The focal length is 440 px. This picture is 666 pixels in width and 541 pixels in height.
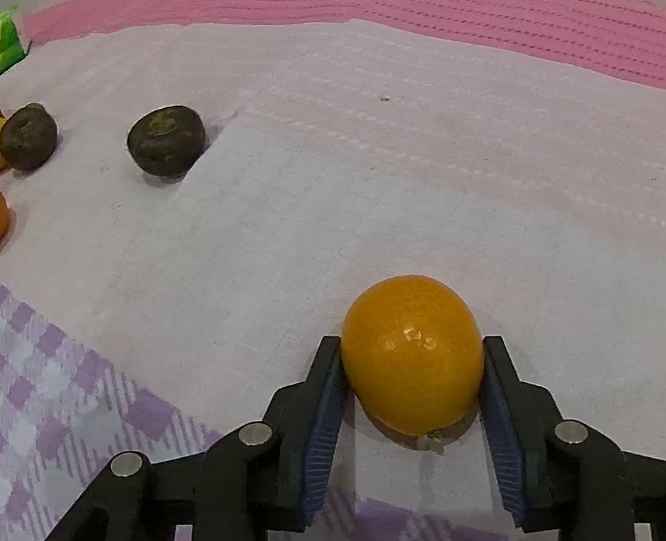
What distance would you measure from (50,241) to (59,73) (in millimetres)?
237

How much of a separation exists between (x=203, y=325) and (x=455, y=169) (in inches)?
4.41

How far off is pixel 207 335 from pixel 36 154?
18.2 centimetres

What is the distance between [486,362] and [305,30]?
0.831ft

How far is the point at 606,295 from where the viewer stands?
0.407 feet

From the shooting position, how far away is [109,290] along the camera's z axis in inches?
6.25

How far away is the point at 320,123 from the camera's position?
0.196 metres

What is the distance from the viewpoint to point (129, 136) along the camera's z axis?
18.2 cm

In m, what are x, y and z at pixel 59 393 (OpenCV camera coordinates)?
(-0.103, 0.046, 0.135)

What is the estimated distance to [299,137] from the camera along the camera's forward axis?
192 millimetres

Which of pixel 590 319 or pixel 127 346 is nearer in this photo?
pixel 590 319

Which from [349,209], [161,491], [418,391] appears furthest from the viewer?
[349,209]

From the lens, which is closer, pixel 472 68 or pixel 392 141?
pixel 392 141

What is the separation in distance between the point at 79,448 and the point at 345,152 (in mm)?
156

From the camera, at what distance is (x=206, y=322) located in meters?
0.144

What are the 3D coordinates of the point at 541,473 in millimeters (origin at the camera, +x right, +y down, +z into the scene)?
(35, 36, 64)

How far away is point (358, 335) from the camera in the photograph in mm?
104

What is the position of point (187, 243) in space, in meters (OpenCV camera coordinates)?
(-0.057, -0.010, 0.166)

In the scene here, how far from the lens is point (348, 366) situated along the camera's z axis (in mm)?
106

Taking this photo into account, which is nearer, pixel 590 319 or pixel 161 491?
pixel 161 491

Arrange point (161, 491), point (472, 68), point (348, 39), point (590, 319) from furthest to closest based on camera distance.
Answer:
point (348, 39)
point (472, 68)
point (590, 319)
point (161, 491)

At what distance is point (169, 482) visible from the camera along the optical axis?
72mm

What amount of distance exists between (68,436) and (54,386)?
0.022 m
